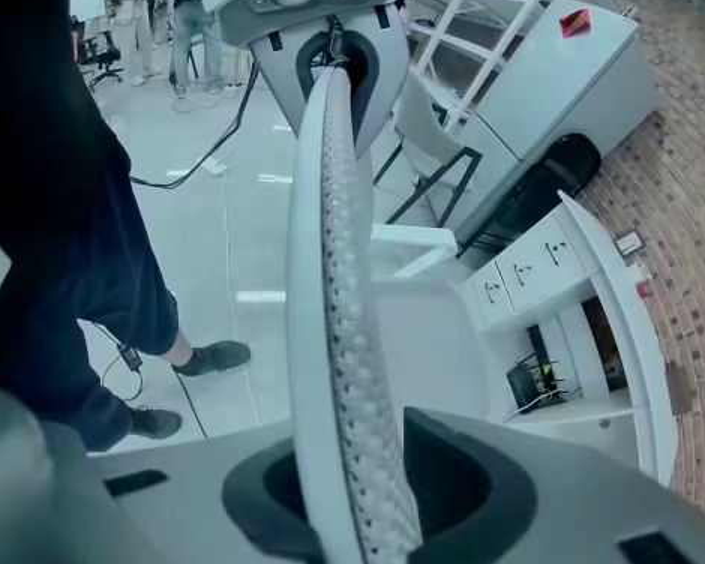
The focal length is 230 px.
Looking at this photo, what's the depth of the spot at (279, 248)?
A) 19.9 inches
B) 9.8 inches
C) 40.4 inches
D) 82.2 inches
C
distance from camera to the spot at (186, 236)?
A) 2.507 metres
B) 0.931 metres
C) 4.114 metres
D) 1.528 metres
B
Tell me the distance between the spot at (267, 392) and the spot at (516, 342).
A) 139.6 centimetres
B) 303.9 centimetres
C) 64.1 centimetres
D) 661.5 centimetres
A
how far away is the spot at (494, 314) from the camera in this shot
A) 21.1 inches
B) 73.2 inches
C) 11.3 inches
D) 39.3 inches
D
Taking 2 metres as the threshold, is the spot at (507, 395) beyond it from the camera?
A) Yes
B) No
B
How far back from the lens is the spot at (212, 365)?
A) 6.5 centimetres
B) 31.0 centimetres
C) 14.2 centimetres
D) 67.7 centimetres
D
